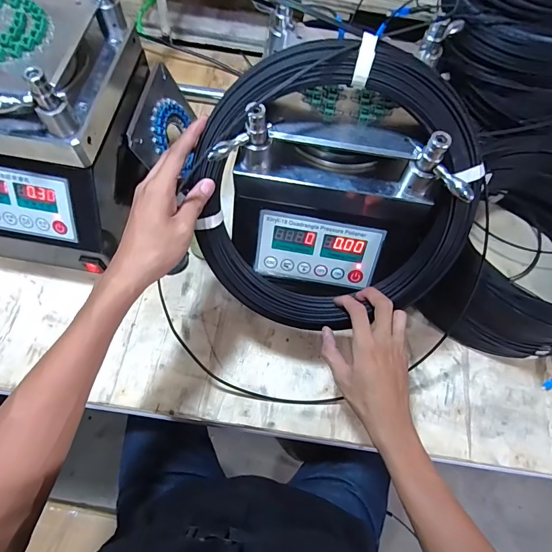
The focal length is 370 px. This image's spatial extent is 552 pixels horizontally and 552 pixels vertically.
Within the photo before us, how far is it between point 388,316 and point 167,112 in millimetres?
459

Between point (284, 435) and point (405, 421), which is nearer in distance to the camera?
point (405, 421)

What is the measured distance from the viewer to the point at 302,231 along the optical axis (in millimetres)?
466

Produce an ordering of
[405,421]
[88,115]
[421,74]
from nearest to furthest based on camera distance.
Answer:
1. [421,74]
2. [405,421]
3. [88,115]

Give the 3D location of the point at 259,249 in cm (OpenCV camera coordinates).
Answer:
(-2.0, -3.3, 48.3)

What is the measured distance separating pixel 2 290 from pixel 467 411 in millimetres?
740

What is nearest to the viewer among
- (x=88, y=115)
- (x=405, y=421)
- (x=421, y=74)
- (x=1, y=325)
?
(x=421, y=74)

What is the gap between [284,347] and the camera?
575mm

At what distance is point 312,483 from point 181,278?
0.387 m

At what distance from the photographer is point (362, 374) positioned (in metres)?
0.405

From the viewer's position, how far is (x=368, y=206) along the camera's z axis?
0.522 meters

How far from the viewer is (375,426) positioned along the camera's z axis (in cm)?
38.8

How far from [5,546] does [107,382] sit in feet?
0.880

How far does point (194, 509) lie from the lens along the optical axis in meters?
0.434

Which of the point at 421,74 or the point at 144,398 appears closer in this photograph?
the point at 421,74

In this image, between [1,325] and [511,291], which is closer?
[511,291]

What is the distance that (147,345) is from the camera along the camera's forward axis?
1.854 feet

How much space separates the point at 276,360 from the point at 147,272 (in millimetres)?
277

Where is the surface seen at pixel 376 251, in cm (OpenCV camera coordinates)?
(12.3, -2.9, 46.4)

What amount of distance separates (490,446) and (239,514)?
1.197ft

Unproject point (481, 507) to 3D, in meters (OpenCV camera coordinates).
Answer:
(0.676, 0.764, 1.186)

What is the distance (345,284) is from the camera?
1.623 ft

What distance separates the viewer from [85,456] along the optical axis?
1183 mm
